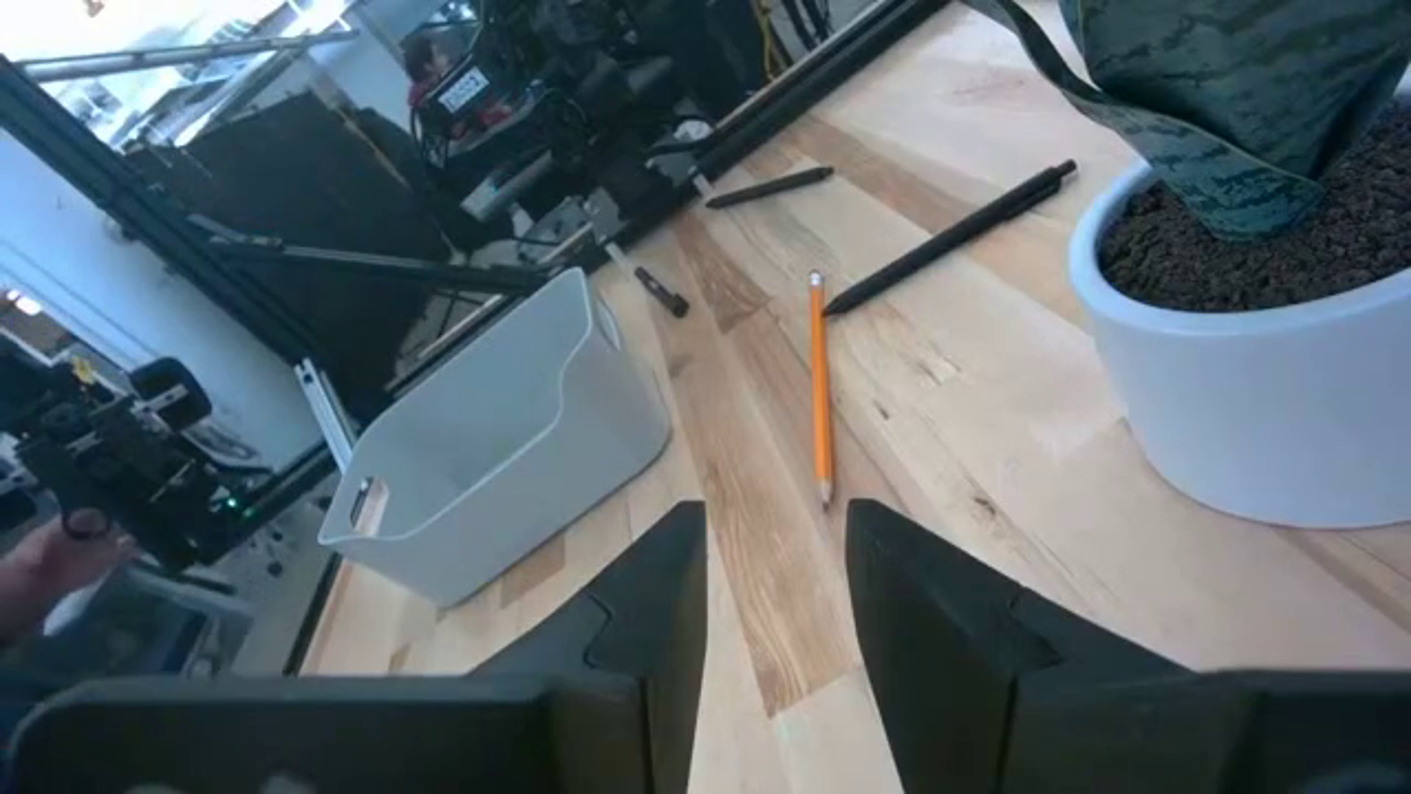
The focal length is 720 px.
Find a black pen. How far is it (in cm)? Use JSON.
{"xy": [1041, 186], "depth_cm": 36.3}
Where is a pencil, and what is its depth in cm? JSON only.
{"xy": [816, 276], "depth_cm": 43.4}
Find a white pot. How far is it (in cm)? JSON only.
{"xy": [1266, 393], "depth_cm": 16.4}
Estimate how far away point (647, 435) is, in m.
0.40
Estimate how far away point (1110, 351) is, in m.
0.20
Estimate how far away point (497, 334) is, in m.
0.48
